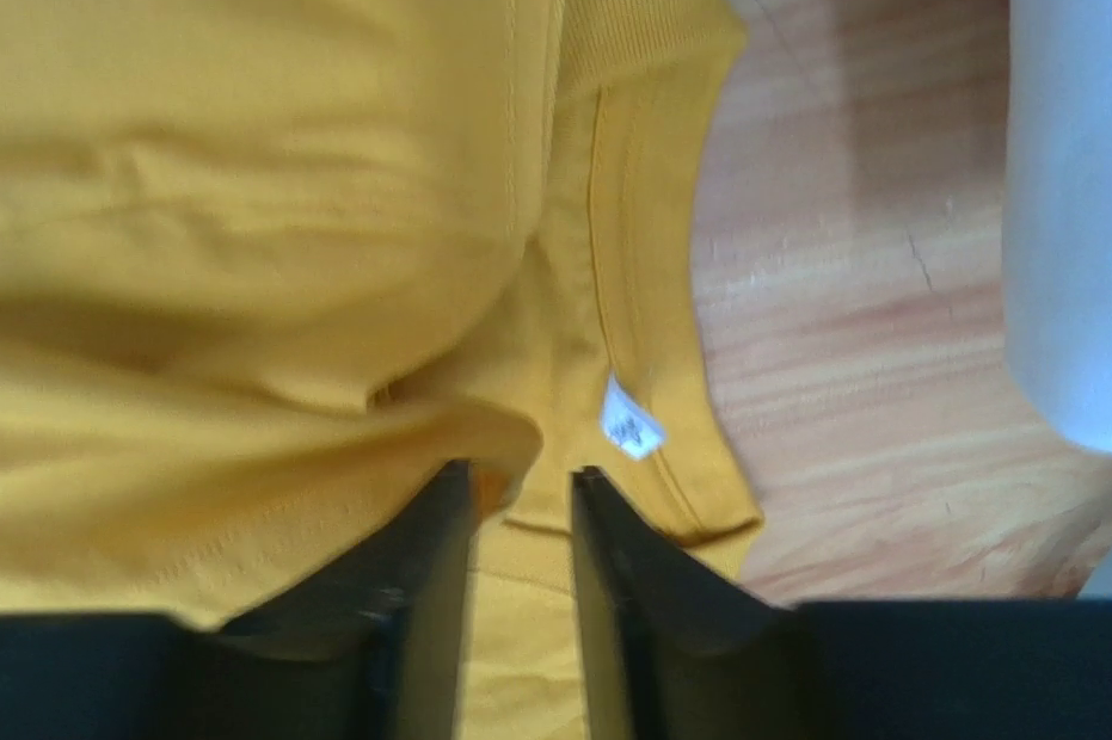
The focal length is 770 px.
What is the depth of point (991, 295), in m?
0.197
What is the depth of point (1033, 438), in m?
0.229
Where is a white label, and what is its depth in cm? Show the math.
Position in the image: (633, 425)
Endpoints: (604, 398), (653, 452)
Size in pixels = √((653 - 604)² + (452 - 398)²) = 73 px
Physical size ≈ 1.7 cm
Distance from the camera = focal length · physical size / size in pixels = 770 · 1.7 / 73 = 17.9 cm
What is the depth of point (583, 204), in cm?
16.2
